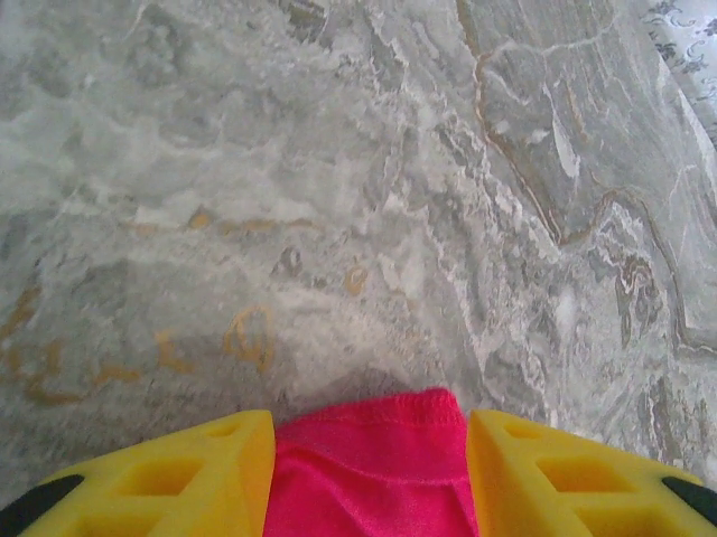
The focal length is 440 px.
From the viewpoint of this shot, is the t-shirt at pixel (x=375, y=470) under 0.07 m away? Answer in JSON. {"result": false}
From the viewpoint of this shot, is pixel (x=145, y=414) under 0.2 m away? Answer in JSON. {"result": true}
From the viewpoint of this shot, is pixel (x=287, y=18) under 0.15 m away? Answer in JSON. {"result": true}
